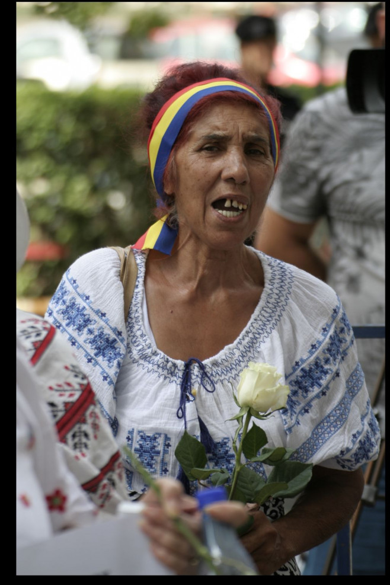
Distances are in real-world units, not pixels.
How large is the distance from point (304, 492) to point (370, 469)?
815 millimetres

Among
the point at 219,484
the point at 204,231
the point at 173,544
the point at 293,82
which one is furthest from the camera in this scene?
the point at 293,82

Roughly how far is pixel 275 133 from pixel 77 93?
6.54 metres

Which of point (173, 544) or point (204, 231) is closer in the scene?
point (173, 544)

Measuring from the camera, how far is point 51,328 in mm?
1742

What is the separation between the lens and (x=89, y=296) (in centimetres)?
242

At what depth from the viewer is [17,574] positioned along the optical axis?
4.50 ft

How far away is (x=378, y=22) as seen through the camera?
13.8ft

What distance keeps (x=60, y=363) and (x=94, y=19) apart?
9.73 m

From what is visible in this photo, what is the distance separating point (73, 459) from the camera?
1621mm

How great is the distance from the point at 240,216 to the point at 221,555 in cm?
138

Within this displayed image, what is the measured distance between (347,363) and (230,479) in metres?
0.56

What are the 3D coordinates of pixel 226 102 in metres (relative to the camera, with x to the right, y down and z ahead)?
(0.10, -0.60, 2.56)

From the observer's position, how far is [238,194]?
248cm

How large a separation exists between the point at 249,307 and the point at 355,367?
39 centimetres

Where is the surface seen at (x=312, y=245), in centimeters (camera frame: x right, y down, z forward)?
(65, -26, 451)

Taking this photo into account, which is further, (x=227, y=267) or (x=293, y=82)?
(x=293, y=82)

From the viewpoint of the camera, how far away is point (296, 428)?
2412 mm

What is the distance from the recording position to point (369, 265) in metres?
4.00

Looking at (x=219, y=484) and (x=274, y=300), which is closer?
(x=219, y=484)

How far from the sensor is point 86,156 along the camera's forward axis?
8.73 metres

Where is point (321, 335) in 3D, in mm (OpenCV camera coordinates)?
(399, 135, 2557)

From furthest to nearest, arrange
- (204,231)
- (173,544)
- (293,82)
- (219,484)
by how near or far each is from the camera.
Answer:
(293,82) > (204,231) > (219,484) > (173,544)
